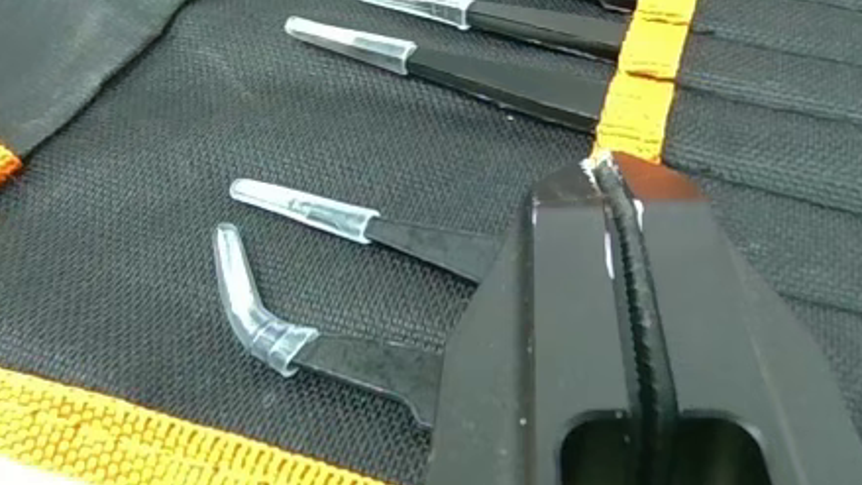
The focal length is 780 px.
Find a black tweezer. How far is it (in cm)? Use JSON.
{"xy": [556, 97], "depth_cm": 12.2}
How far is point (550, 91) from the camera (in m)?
0.123
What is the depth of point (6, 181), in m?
0.116
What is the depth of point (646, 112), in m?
0.119
